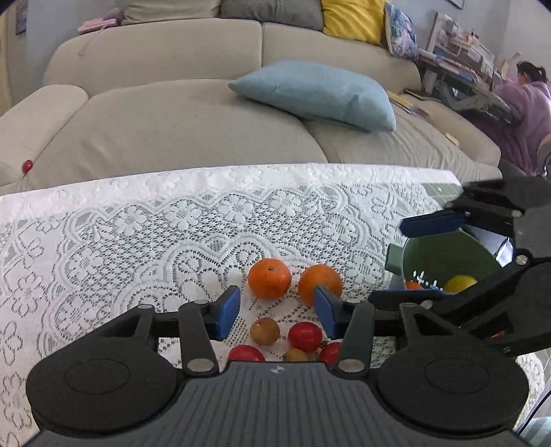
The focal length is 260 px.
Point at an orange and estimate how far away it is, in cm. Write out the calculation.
Location: (316, 275)
Endpoints: (297, 290), (340, 277)
Apparent span = √((340 − 297)² + (290 − 277)²) = 45 px
True span ≈ 4.6 cm
Depth = focal length × true span / apparent span = 260 × 4.6 / 45 = 26.6 cm
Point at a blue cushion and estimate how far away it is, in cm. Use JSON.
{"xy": [303, 89], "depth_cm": 58.5}
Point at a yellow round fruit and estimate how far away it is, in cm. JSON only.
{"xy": [458, 283], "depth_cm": 25.2}
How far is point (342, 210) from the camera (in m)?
0.39
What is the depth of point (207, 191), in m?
0.38
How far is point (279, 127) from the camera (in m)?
0.58
